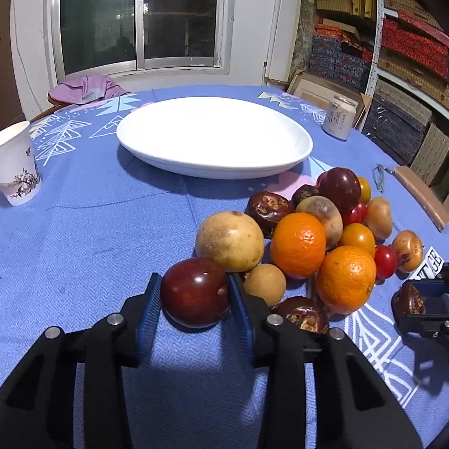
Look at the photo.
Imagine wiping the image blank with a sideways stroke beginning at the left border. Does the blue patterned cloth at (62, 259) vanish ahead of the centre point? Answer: Yes.
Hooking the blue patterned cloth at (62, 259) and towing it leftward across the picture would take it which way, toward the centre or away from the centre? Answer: Away from the centre.
